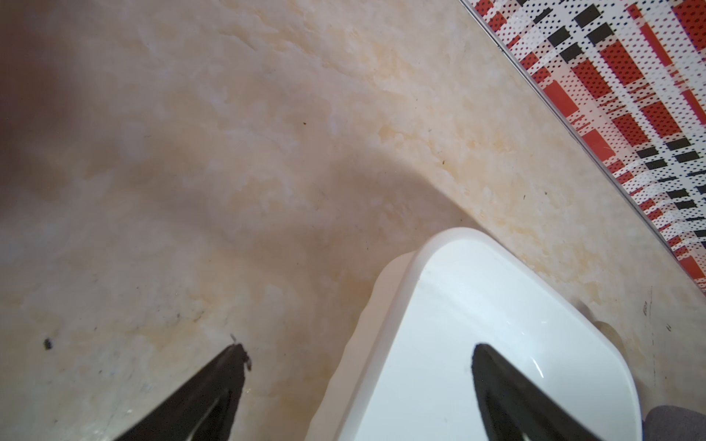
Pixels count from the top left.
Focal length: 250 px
From where this photo was taken, how far away is the spot at (545, 303)? 18.8cm.
What's the distance to the spot at (250, 279) from the camera position? 16.6cm.
is the camera less than 8cm away from the spot at (248, 161) No.
What is the distance between the camera and the spot at (414, 373)? 19.8cm.
